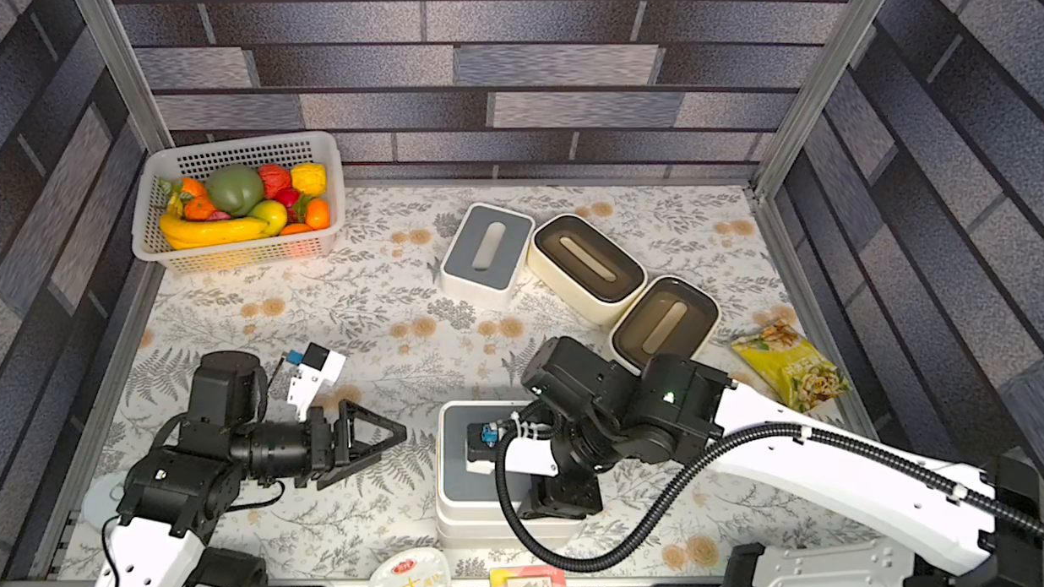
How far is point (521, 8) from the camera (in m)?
1.00
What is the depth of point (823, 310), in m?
1.10
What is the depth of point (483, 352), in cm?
100.0
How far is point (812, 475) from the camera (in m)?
0.45
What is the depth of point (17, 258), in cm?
80.1
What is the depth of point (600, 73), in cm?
109.4
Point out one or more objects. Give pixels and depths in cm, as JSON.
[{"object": "yellow toy banana", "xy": [177, 231], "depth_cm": 102.0}, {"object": "white plastic basket", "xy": [202, 203], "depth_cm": 112.0}, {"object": "yellow toy pepper", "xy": [312, 179], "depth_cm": 116.7}, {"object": "red toy fruit", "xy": [275, 180], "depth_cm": 114.5}, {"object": "orange toy fruit", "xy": [317, 214], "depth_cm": 111.8}, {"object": "white yellow snack pouch", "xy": [410, 586], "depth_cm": 70.0}]
